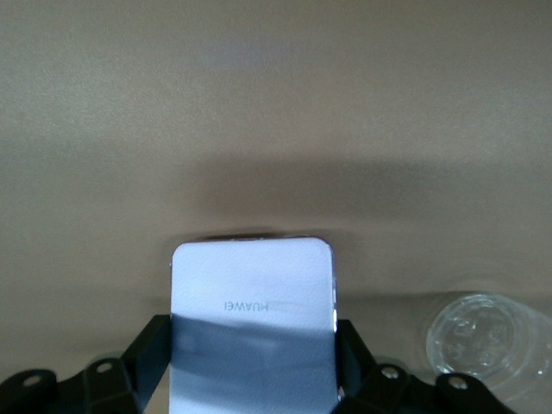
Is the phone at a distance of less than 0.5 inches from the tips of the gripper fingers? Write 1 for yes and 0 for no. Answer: 0
